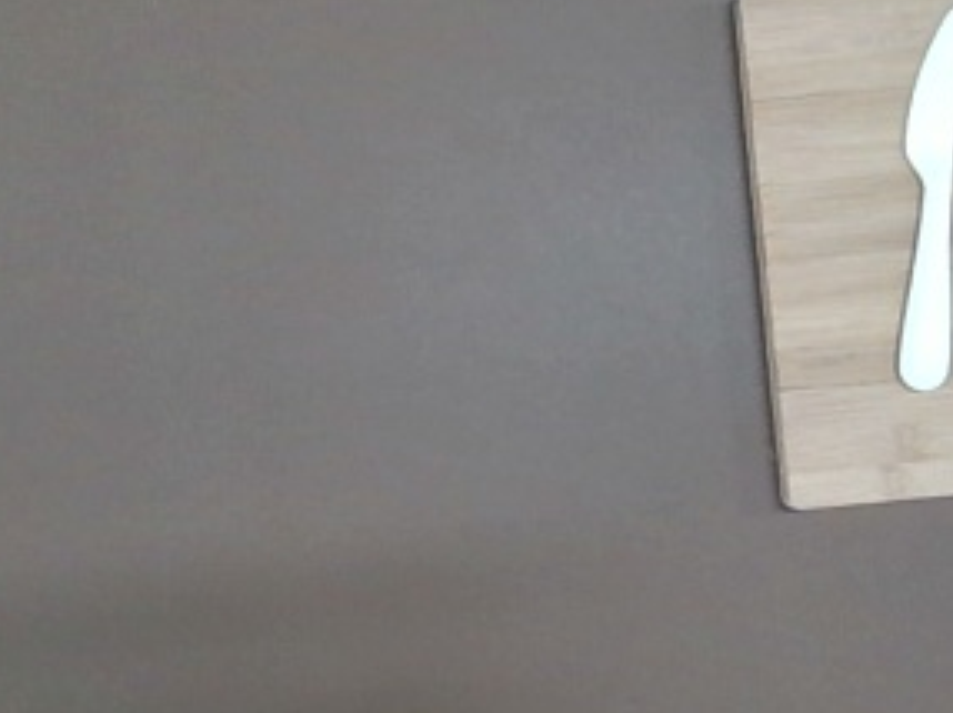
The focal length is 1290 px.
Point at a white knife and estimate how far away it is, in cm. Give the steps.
Location: (934, 108)
Edge pixels: (918, 388), (941, 26)
Size in the image = √((941 − 918)² + (388 − 26)²) = 363 px
Actual size ≈ 16.4 cm
Depth = focal length × actual size ÷ size in the image = 1290 × 16.4 ÷ 363 = 58.3 cm
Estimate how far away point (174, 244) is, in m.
0.600
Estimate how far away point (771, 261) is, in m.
0.585
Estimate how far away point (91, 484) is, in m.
0.603
